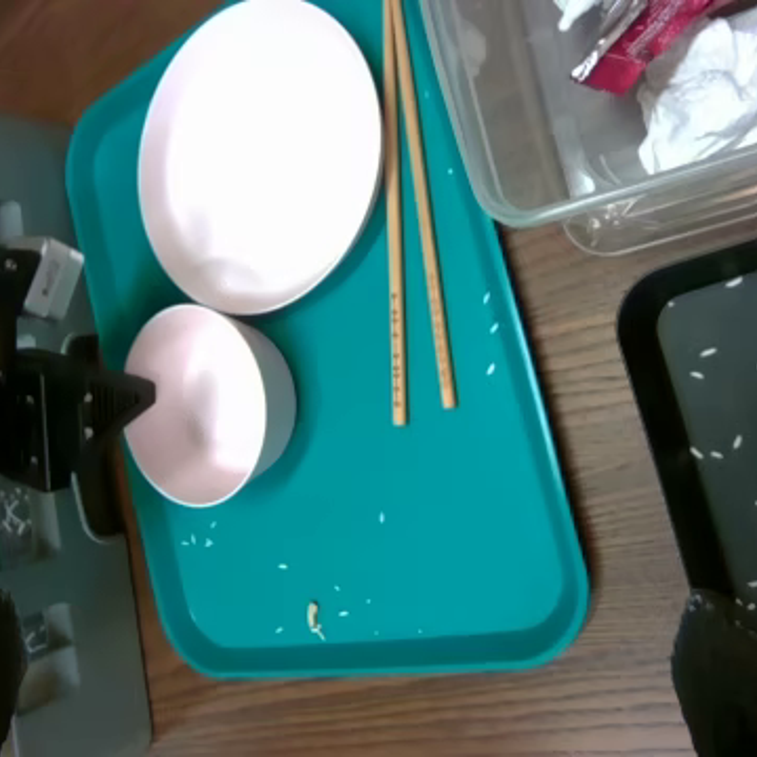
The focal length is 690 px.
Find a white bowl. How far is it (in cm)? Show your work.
Location: (209, 438)
Edges: (207, 506), (213, 312)
Size in the image = √((213 − 207)² + (506 − 312)²) = 194 px
Real size ≈ 12.2 cm
Distance = focal length × real size ÷ size in the image = 690 × 12.2 ÷ 194 = 43.4 cm
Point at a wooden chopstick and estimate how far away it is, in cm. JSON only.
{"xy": [427, 228], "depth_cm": 36.8}
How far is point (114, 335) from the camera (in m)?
0.505
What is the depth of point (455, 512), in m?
0.371
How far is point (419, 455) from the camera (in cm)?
38.0
